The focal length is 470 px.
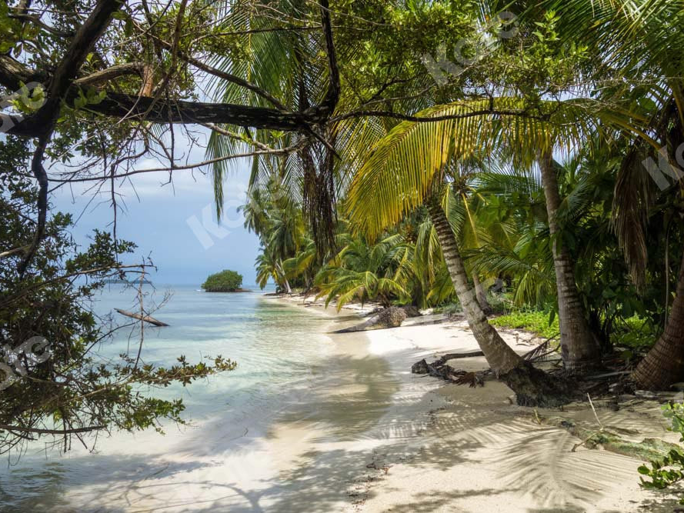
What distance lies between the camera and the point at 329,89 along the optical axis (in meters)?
2.44

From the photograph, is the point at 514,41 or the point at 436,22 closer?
the point at 436,22

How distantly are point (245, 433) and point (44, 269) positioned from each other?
147 inches

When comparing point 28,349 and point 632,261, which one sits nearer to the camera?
point 28,349

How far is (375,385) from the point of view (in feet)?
25.2

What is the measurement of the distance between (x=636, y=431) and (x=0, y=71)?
4619mm

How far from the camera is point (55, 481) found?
14.8 ft

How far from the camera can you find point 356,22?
9.69 ft

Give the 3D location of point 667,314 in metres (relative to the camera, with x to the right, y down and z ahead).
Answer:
(3.26, 0.59, 4.69)

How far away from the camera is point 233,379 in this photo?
9564mm

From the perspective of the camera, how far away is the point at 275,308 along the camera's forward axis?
112ft

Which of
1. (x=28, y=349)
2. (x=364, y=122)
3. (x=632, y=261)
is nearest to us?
(x=28, y=349)

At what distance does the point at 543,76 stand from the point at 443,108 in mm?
1490

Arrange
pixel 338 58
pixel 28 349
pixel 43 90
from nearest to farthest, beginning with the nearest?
pixel 43 90 < pixel 28 349 < pixel 338 58

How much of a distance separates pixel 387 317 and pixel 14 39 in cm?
1608

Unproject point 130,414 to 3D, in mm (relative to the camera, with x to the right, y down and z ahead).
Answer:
(-1241, 926, 2761)

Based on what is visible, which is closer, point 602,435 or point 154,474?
point 602,435

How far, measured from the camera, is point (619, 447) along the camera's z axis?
339 centimetres

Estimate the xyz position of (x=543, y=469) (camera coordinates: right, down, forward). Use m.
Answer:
(1.41, 1.49, 3.27)

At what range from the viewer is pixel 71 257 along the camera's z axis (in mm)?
2872

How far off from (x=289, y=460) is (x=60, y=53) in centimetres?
371

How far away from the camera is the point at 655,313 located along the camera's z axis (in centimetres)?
525

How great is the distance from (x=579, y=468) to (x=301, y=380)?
6.36m
